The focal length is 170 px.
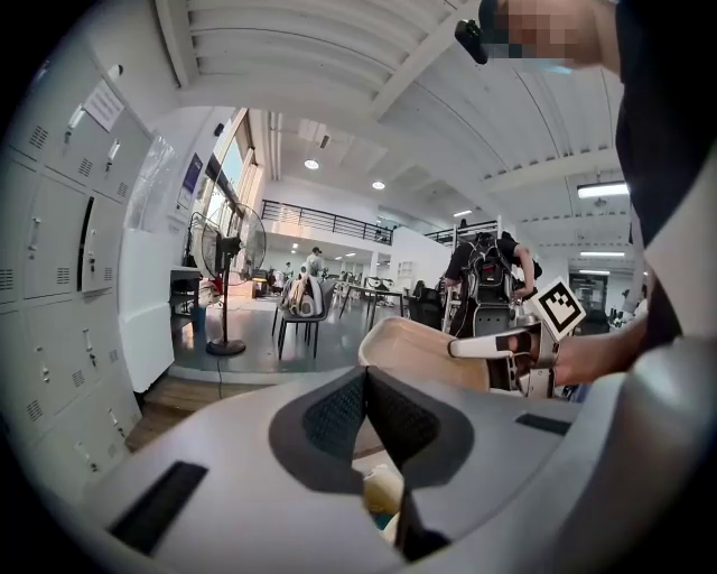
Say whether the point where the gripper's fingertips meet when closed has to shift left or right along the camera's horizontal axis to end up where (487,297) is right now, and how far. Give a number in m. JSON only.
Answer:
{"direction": "right", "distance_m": 0.895}

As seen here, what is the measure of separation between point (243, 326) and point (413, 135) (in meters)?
3.22

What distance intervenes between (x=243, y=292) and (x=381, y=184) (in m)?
5.97

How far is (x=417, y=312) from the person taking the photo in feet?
5.71

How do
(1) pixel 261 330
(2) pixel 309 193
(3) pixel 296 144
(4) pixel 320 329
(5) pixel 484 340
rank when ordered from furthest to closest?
(2) pixel 309 193, (3) pixel 296 144, (4) pixel 320 329, (1) pixel 261 330, (5) pixel 484 340

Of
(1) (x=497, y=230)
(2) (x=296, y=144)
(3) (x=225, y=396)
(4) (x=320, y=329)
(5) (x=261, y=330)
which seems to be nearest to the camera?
(3) (x=225, y=396)

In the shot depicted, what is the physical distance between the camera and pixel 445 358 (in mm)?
212

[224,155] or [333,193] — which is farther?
[333,193]

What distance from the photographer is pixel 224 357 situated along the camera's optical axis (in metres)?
1.24

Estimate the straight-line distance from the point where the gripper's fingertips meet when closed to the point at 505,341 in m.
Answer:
0.18

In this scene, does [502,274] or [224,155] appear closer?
[502,274]

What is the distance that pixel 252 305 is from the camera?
3.38 meters

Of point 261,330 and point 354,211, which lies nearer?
point 261,330

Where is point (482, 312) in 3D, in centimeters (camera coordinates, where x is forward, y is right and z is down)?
(103.9, 84.7, 20.6)

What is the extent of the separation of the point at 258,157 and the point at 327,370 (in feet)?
20.30

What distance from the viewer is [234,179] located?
326.0 centimetres

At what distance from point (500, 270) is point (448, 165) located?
5.330 feet

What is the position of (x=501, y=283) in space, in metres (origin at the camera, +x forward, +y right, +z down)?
(1.019, 1.004, 0.000)

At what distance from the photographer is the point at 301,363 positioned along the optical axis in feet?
4.79

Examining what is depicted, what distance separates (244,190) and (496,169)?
603.8cm

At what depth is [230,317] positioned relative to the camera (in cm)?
229.8

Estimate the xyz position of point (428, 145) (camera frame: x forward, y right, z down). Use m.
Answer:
(1.556, 0.765, -1.591)

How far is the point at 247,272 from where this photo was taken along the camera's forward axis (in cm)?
446.0

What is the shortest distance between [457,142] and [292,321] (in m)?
2.67

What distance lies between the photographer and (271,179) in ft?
17.46

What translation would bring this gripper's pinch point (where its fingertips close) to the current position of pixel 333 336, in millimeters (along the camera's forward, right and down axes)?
(2184, -410, 702)

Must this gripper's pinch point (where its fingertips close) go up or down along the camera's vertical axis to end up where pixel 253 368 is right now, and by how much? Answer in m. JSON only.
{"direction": "down", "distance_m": 0.673}
